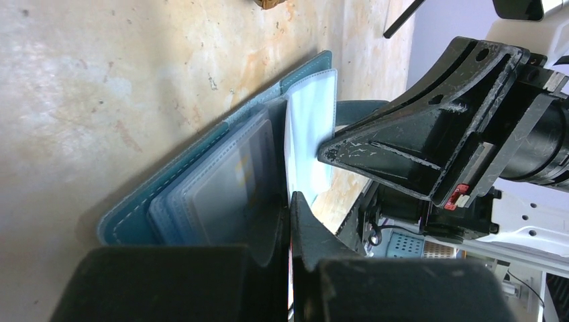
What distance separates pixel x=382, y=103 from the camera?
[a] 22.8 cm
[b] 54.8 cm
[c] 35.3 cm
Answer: a
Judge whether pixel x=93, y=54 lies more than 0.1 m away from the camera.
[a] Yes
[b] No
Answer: b
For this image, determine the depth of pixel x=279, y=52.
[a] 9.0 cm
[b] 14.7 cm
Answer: b
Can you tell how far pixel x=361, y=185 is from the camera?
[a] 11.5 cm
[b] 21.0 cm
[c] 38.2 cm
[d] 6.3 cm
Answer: c
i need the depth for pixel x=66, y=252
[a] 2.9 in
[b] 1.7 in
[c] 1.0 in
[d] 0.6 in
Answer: a
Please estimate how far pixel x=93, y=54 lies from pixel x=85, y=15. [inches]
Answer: 0.3 in
